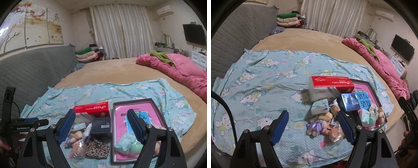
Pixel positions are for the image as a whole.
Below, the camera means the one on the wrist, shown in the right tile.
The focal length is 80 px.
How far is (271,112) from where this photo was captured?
242 millimetres

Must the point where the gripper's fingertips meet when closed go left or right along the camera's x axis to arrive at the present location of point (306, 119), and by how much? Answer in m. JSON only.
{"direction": "left", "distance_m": 0.026}

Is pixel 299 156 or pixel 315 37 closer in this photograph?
pixel 299 156

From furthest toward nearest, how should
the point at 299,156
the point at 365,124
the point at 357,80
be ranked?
the point at 357,80
the point at 365,124
the point at 299,156

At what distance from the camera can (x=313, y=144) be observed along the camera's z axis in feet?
0.682

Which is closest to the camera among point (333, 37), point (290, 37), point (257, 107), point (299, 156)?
point (299, 156)

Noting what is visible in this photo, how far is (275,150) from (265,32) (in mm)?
1259

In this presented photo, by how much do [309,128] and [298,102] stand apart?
0.371ft

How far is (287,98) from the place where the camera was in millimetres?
298

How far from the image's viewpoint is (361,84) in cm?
45.2

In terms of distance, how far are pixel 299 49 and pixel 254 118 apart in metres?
0.583

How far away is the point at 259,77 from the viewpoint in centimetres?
32.1

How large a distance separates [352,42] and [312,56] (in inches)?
33.01

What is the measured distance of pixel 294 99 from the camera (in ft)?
0.996

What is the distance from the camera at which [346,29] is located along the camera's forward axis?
2134 millimetres

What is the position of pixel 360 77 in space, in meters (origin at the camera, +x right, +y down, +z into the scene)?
(0.353, -0.098, 0.515)

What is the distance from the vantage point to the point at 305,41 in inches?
29.70

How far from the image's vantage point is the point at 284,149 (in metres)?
0.179

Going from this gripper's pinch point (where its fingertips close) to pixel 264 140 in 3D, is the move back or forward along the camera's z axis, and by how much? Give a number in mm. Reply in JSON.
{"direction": "back", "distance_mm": 79}

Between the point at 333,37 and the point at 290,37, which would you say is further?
the point at 333,37

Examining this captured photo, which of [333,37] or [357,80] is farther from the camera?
[333,37]

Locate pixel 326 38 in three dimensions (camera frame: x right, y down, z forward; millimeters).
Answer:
(201, -793, 1024)

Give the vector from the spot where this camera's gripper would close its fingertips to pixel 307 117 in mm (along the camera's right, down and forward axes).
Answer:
(-20, 61, 140)

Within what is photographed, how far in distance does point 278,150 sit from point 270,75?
32.9 centimetres

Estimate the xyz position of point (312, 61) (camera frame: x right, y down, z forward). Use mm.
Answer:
(-7, -194, 508)

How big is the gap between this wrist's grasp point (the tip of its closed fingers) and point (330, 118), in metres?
0.138

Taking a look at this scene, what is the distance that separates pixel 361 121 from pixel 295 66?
0.437 meters
